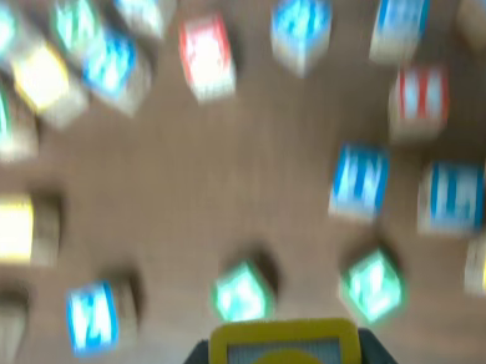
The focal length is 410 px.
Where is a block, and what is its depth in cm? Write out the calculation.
Pixel: (298, 44)
Endpoints: (270, 34), (329, 39)
Span in the image = √((329 − 270)² + (39 − 34)²) = 59 px
True span ≈ 3.9 cm
Distance = focal length × true span / span in the image = 410 × 3.9 / 59 = 27.1 cm
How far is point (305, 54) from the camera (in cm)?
26.7
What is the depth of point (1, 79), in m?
0.311
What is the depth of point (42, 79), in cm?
27.5
